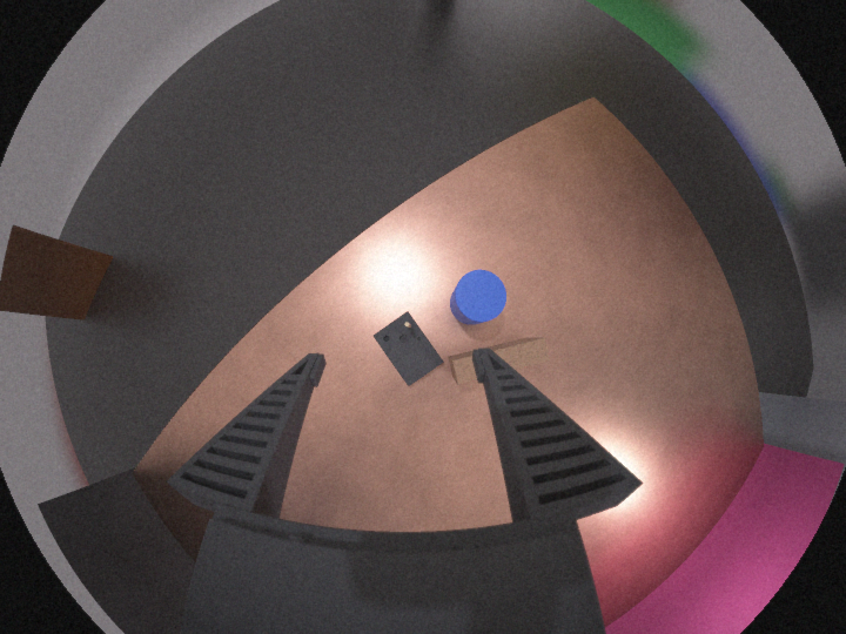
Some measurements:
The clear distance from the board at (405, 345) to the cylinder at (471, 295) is 4.1 cm.
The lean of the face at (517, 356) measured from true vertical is 90°.
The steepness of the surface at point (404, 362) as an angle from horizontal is 0°.
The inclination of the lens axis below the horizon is 86°.
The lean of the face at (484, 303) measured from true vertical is 90°.
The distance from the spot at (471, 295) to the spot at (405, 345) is 9.9 cm.
